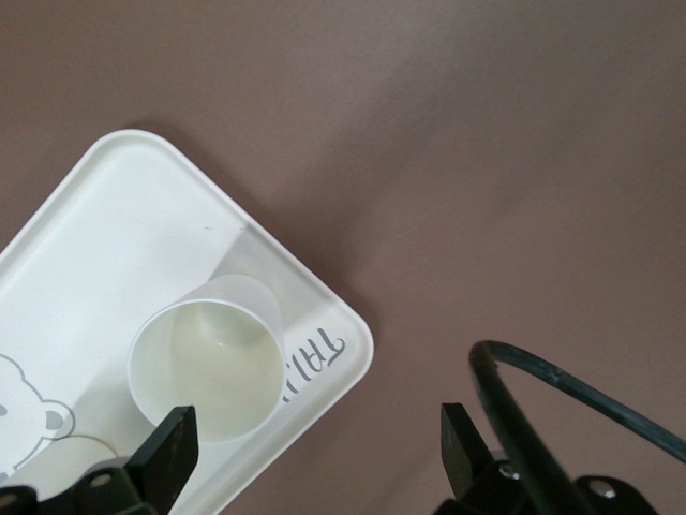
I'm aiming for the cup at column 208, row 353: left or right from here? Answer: Left, that's it.
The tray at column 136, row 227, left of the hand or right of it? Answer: Pretty sure it's left.
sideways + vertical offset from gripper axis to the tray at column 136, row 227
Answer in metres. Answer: Go 0.119 m to the left and 0.068 m up.
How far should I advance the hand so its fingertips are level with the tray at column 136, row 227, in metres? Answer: 0.105 m from the fingertips.
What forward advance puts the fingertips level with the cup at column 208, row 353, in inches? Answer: Something like 4.1 in.
